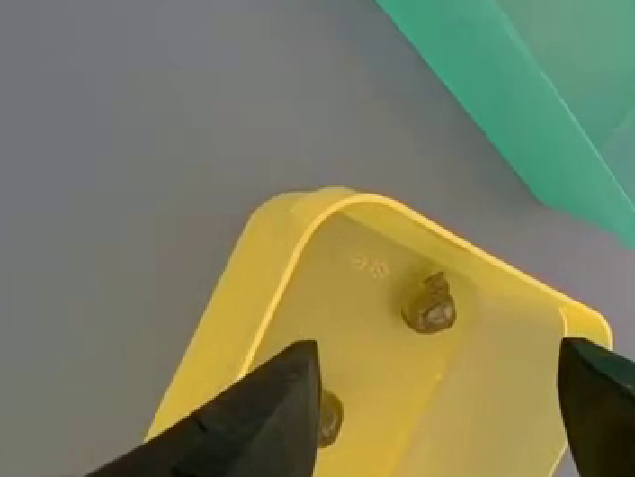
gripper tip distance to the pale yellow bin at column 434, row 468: 15.0 cm
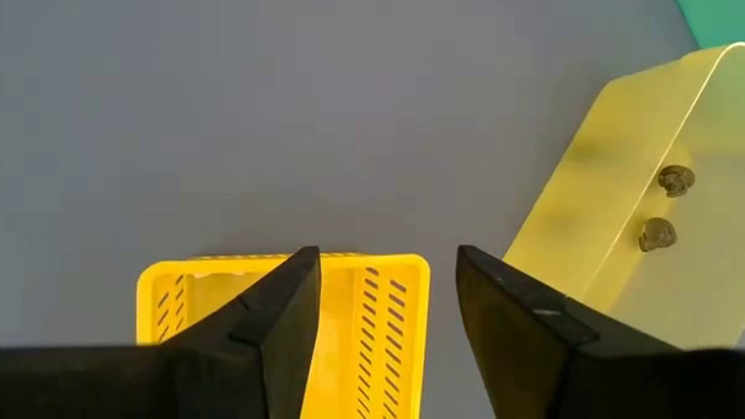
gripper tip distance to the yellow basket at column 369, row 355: 12.1 cm
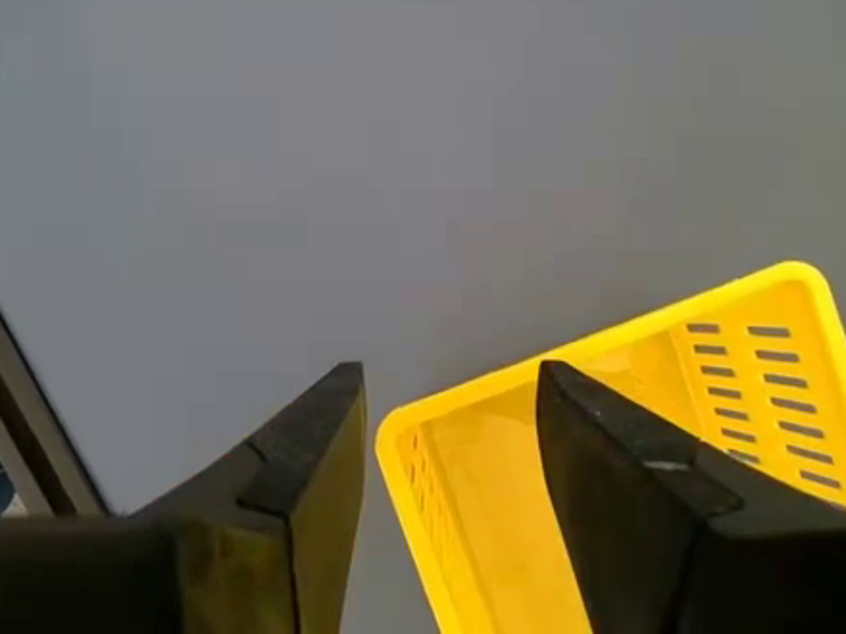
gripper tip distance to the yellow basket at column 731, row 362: 11.2 cm
